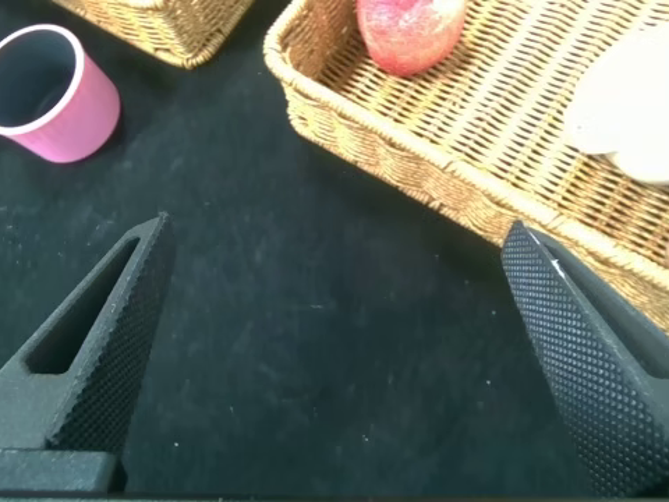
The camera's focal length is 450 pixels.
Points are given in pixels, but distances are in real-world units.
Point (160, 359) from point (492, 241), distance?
225 mm.
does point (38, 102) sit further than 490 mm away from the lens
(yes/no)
No.
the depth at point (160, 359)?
291 mm.
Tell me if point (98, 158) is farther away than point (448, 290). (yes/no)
Yes.
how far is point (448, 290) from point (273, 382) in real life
121 mm.
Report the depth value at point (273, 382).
277 mm.
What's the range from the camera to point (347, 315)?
283 mm.
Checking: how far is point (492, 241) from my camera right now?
283 mm.
